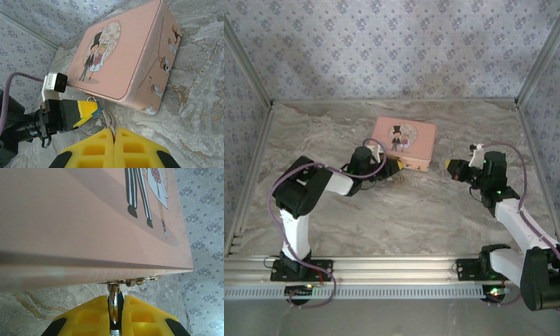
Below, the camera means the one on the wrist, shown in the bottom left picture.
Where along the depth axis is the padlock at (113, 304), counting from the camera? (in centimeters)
7.4 centimeters, roughly.

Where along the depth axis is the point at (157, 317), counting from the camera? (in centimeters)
6.3 centimeters, roughly.

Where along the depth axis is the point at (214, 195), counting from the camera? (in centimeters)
52.8 centimeters, roughly.

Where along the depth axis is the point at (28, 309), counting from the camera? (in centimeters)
9.2 centimeters, roughly.

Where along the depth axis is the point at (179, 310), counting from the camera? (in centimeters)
48.4 centimeters, roughly.

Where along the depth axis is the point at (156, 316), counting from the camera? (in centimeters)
6.4 centimeters, roughly.

